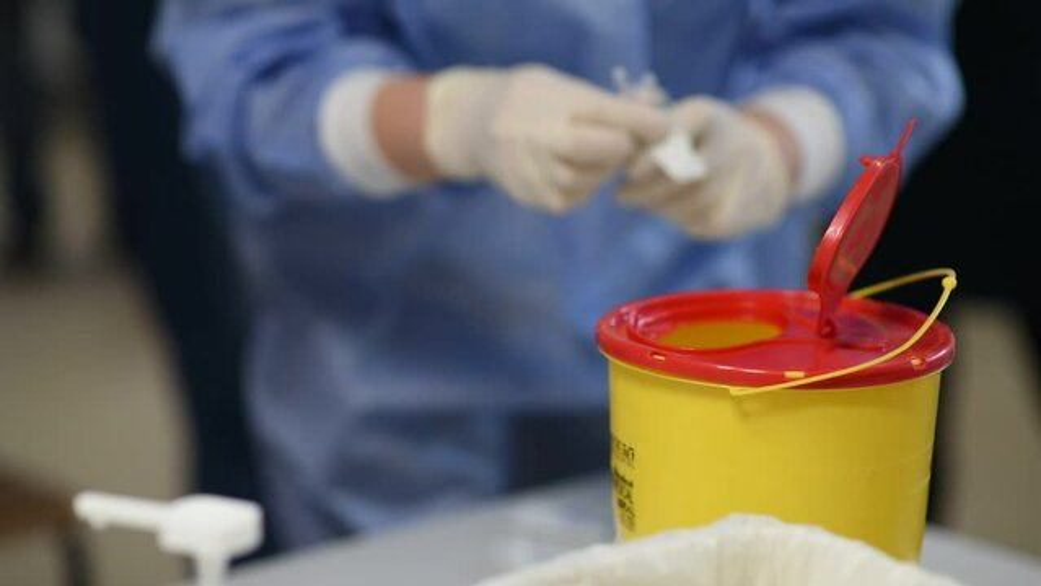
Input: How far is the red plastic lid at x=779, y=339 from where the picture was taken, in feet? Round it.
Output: 3
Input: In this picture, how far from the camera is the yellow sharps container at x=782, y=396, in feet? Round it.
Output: 3
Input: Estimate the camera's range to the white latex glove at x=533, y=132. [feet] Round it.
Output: 4
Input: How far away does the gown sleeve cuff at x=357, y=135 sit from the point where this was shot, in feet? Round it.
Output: 4
